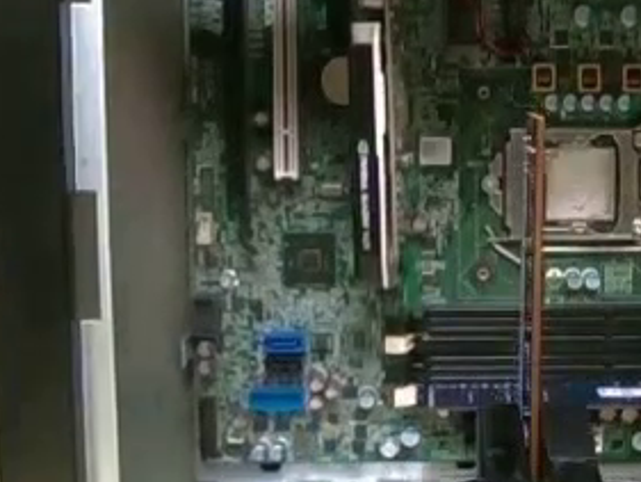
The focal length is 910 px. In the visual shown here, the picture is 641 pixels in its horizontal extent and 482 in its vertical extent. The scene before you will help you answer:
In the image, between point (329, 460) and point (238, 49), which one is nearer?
point (238, 49)

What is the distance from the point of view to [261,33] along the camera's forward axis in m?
0.37

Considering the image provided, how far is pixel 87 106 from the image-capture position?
22.9 cm

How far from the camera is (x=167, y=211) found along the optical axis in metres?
0.36

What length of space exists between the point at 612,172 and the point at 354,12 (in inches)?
4.85

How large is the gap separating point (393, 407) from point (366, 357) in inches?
0.96

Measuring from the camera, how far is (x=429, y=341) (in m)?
0.37

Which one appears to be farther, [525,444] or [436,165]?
[436,165]

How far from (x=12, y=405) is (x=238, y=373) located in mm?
162

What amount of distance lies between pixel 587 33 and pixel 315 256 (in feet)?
0.48

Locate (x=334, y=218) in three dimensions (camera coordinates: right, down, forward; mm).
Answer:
(6, -10, 378)

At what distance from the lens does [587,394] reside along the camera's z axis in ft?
1.18

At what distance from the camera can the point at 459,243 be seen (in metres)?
0.37

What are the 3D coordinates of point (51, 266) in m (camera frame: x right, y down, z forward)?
(-0.064, 0.006, 0.231)

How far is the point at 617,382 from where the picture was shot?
14.16 inches

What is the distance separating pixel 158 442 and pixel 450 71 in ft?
0.60

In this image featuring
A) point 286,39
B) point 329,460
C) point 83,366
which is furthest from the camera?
point 329,460

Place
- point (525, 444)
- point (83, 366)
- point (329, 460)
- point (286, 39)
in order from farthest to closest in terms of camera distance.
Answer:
point (329, 460) > point (286, 39) > point (83, 366) > point (525, 444)

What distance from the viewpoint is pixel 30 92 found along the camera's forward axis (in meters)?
0.23

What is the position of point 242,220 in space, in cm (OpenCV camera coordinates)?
(-3.1, -0.9, 38.0)

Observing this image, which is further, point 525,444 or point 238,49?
point 238,49

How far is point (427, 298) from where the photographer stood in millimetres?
377

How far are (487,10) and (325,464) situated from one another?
0.677ft
